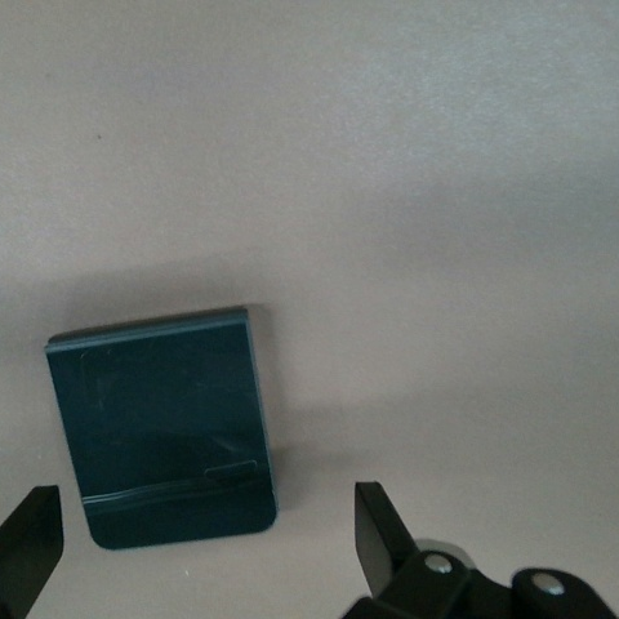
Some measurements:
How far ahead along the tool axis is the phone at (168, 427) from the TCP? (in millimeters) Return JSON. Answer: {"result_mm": 7}
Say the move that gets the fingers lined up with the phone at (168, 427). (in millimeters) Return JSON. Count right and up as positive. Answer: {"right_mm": -14, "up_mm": 20}
